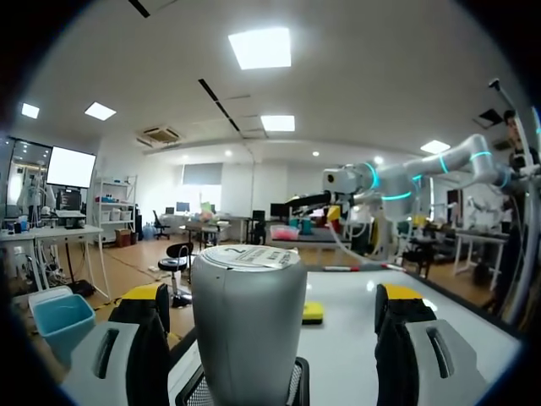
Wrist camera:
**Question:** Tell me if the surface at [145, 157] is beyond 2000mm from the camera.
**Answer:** yes

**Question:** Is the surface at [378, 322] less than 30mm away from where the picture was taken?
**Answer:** no

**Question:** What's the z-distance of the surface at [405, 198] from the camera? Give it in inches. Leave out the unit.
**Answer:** 16.9

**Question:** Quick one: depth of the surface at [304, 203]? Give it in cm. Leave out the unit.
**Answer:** 50.1

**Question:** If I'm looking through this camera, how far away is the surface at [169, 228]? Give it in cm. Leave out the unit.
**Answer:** 455.4

